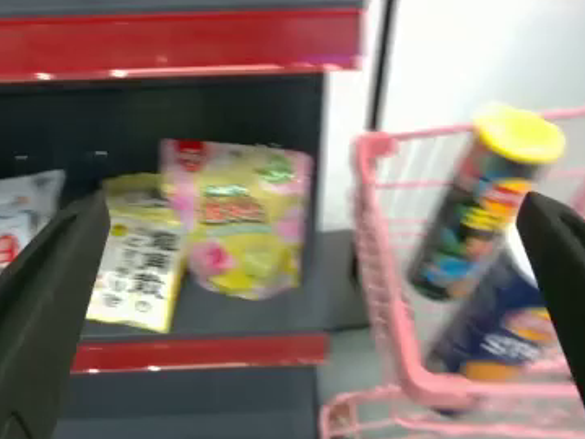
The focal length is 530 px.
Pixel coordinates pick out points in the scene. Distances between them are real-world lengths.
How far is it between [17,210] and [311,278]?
42.5 centimetres

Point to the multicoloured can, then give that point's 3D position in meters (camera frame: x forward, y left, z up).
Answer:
(483, 204), at (0.496, -0.173, 0.014)

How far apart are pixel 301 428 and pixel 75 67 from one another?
819 mm

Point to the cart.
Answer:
(374, 278)

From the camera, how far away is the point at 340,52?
0.37 meters

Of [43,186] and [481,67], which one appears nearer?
[43,186]

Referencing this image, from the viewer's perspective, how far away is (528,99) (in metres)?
2.08

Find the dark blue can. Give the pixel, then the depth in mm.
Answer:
(489, 330), 396 mm

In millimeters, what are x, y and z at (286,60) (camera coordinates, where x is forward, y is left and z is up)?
(370, 4, 108)

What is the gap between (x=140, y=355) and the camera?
0.67 meters

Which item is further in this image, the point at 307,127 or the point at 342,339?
the point at 342,339

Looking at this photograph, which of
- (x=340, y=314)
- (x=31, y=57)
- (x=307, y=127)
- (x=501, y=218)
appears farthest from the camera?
(x=340, y=314)

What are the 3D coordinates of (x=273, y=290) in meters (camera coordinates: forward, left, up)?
(0.705, 0.025, -0.094)

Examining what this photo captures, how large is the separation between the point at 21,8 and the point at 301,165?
0.33 metres

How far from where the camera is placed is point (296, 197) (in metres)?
0.61

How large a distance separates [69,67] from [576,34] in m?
2.50

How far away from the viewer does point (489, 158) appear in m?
0.47

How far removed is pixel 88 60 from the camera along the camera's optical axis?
35.8 cm

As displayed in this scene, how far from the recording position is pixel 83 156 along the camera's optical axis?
816 millimetres

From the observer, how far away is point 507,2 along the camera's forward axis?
2.48 metres
